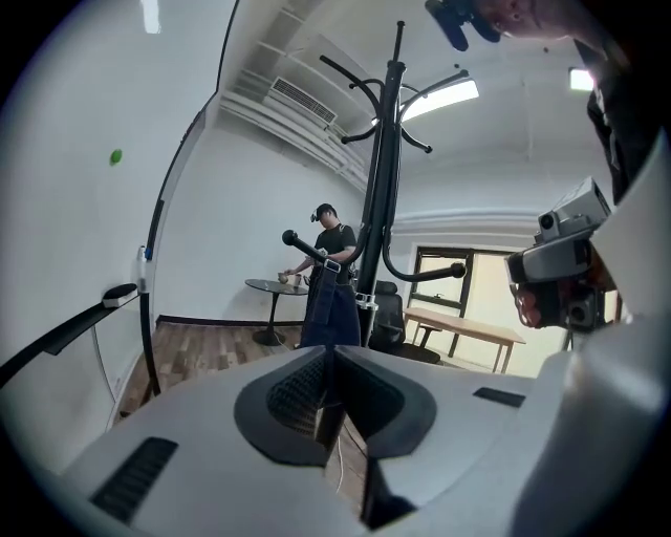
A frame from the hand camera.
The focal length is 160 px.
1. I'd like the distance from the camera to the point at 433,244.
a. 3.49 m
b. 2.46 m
b.
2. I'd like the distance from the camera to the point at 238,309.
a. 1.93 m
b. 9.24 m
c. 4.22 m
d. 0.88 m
a.
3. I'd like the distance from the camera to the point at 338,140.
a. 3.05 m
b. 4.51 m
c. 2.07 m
c.
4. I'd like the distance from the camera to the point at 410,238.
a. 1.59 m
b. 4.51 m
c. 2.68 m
c.
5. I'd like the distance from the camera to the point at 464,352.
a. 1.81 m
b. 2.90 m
a.
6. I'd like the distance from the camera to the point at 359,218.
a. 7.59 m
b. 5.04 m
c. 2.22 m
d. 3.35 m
d.
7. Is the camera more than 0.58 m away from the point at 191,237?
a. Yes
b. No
a.
